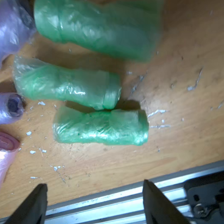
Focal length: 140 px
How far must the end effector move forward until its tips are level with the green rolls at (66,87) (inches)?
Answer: Approximately 3.1in.
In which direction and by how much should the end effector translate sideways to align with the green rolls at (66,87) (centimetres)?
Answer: 2.8cm to the left.
